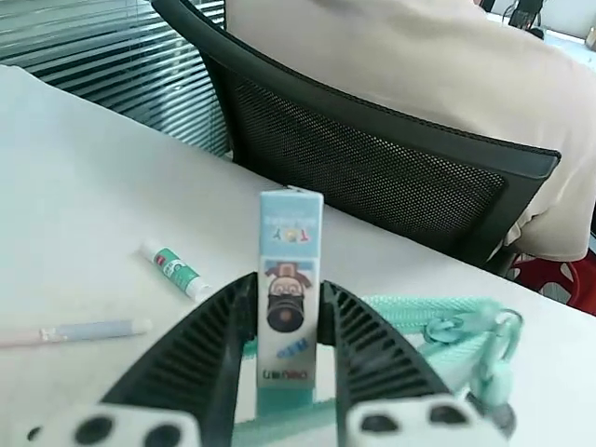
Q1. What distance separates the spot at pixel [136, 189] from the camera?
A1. about 18.6 inches

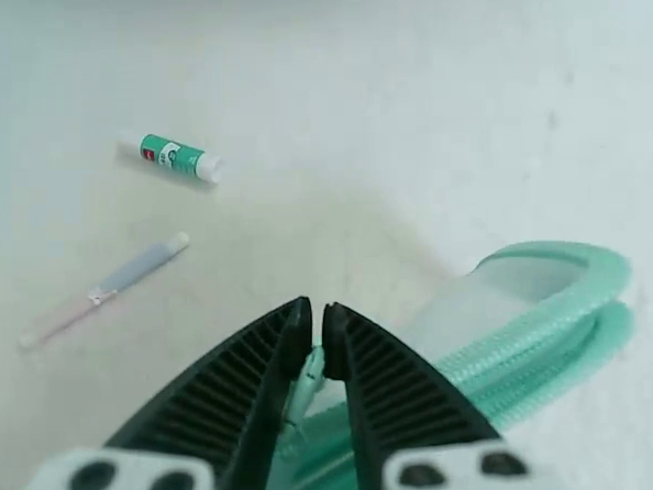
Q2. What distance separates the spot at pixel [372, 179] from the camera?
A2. about 13.1 inches

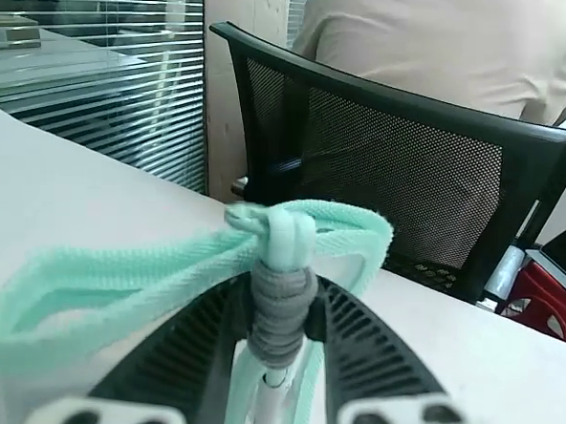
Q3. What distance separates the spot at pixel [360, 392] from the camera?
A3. about 3.4 inches

